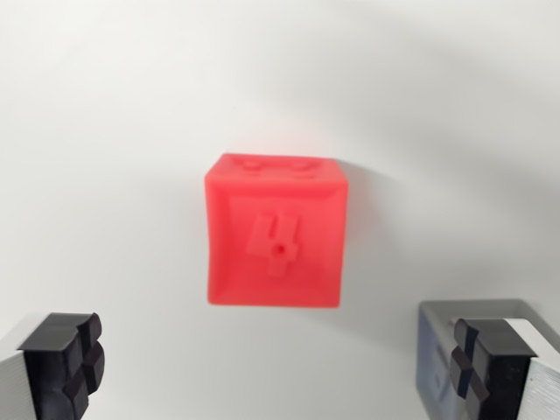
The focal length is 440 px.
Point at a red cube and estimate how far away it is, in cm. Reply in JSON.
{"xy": [276, 207], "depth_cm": 17.0}
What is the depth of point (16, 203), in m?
0.219
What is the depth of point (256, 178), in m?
0.167
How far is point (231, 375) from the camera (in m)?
0.248
